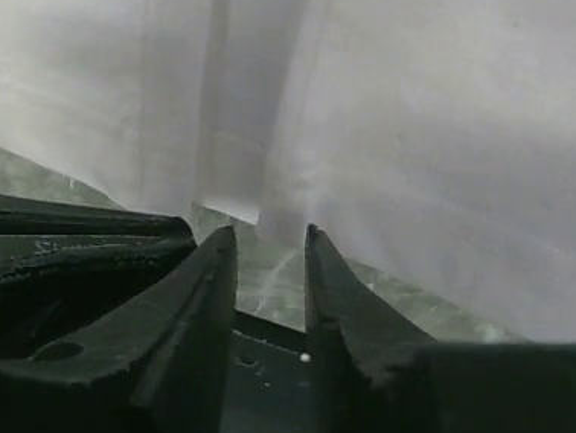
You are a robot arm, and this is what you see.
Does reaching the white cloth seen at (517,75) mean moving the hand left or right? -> right
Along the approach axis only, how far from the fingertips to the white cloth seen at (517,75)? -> 19 millimetres
